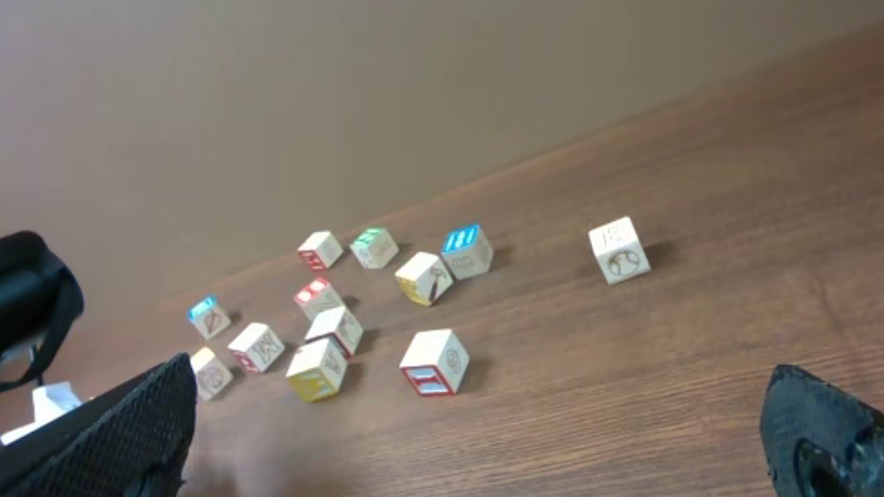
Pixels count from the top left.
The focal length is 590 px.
Operator: Is the shell-and-W cube near column 422, row 276 small enough across to fit a 2 cm opening?
Robot: no
Operator: How far should the jaws open to grab the yellow-faced cube near column 316, row 369? Roughly is fine.
Robot: 4 cm
Operator: From where the camera stands, is the cream cube near column 434, row 365 or the shell-and-W cube near column 422, row 276 closer?
Robot: the cream cube
Operator: For a two-finger grasp, how wide is the cream cube near column 434, row 365? Roughly is fine.
Robot: 4 cm
Operator: The blue-faced cube near column 467, row 251: how wide? Roughly is fine.
Robot: 4 cm
